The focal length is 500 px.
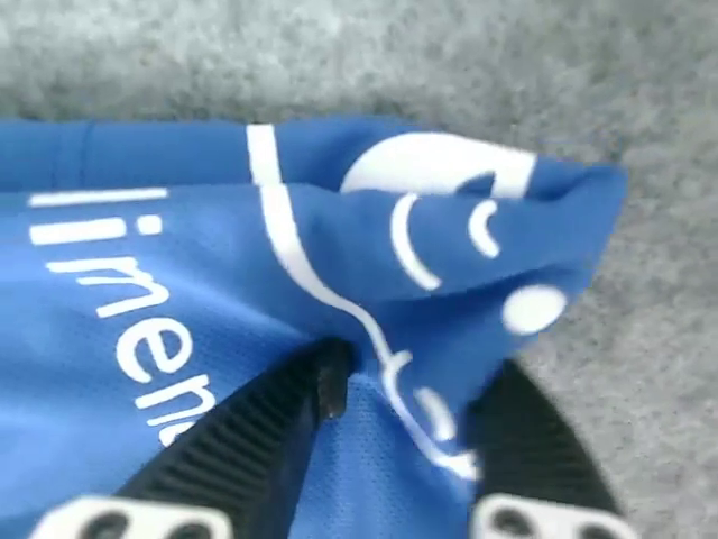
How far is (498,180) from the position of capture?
0.312 feet

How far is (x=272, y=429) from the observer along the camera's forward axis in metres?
0.096

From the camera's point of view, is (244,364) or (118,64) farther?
(244,364)

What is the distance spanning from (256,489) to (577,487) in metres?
0.052

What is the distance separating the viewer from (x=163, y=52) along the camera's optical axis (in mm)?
89

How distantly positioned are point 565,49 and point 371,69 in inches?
1.33

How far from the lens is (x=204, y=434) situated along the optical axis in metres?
0.094

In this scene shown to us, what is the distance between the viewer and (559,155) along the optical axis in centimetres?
9.7

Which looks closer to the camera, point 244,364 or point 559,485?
point 559,485

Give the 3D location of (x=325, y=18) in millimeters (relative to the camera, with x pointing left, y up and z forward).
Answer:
(8, 43, 86)

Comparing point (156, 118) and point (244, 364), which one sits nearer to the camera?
point (156, 118)

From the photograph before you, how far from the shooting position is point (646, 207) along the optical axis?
10.2 centimetres

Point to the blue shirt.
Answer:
(226, 282)

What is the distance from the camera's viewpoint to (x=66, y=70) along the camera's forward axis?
0.090 metres

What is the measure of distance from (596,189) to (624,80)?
0.064ft

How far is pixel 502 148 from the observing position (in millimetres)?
95

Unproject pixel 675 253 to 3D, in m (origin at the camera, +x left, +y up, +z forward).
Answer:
(-0.065, 0.004, 0.107)
